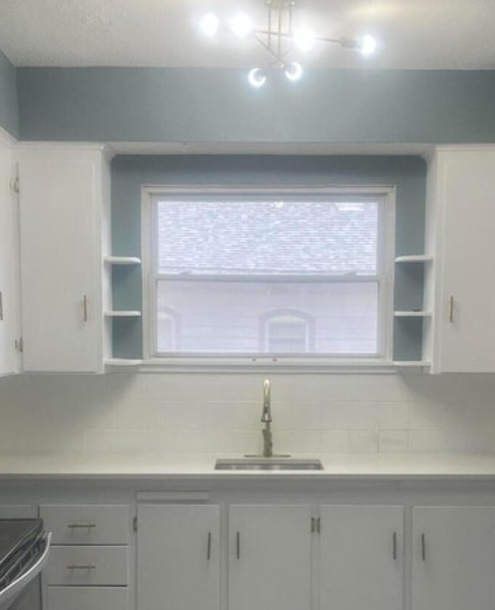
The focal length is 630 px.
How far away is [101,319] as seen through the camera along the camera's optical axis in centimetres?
301

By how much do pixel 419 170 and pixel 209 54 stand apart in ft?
3.93

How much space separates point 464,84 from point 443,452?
1818mm

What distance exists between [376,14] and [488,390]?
188 centimetres

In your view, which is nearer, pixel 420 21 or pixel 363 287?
pixel 420 21

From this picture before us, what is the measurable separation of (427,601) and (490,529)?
426mm

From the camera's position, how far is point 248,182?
3.33 metres

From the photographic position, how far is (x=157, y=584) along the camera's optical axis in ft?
8.90

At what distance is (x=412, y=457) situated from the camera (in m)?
3.12

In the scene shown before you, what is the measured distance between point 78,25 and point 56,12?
0.11m

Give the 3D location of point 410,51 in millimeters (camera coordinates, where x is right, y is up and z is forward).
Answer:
(726, 1111, 2890)

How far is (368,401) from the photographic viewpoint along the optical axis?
3.27 m

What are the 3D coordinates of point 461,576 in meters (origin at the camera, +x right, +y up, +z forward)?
(0.96, -1.22, 2.69)

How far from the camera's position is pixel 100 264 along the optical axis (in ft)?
9.96

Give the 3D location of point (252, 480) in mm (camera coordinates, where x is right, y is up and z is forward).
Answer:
(22, -780, 2719)

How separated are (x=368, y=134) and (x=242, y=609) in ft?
7.45

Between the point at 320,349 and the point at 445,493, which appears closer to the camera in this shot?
the point at 445,493

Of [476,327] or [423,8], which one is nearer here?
[423,8]

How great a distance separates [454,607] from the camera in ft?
8.78

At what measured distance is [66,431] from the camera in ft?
10.7

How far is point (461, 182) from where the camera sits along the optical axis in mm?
3024
